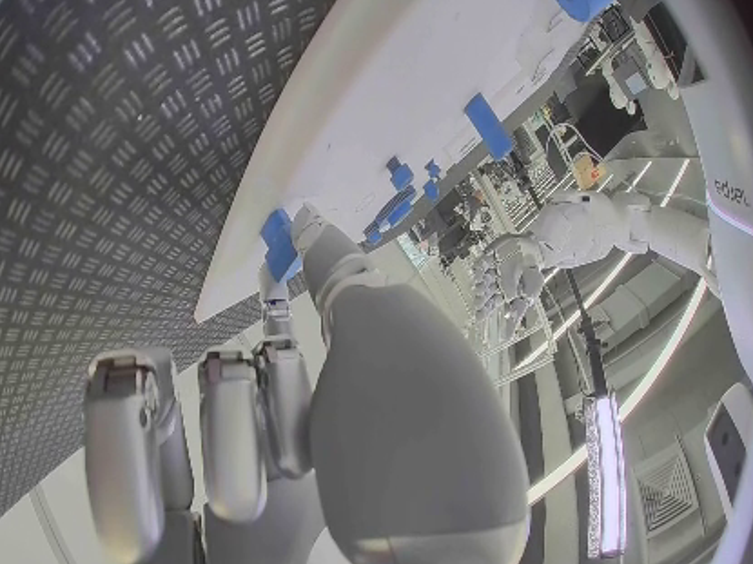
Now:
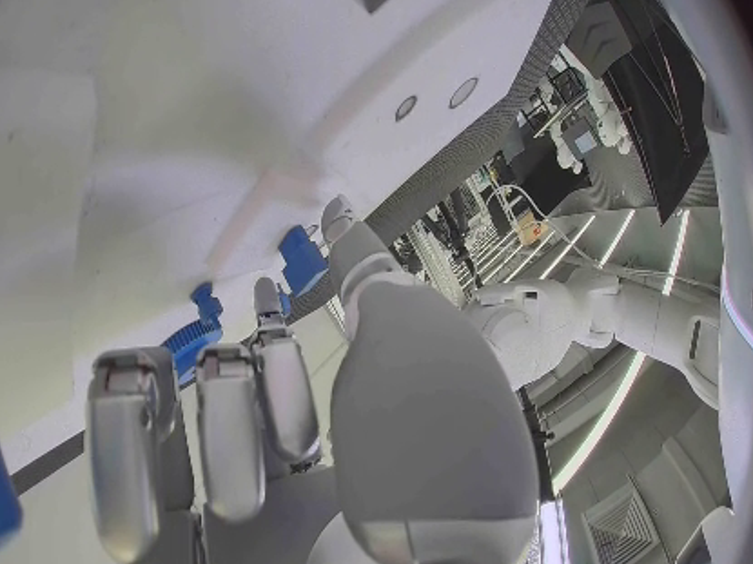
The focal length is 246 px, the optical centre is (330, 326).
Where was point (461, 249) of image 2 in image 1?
[525, 180]
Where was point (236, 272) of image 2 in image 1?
[440, 156]
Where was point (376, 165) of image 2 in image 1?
[500, 110]
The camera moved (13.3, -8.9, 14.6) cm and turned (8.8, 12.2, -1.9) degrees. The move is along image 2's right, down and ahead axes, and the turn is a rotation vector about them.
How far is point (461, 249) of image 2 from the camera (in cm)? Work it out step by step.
In image 1: (525, 180)
Lens distortion: too large to triangulate
Estimated depth ≈ 66.3 cm
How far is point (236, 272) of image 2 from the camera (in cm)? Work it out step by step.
In image 1: (440, 156)
Lens distortion: too large to triangulate
Estimated depth ≈ 14.3 cm
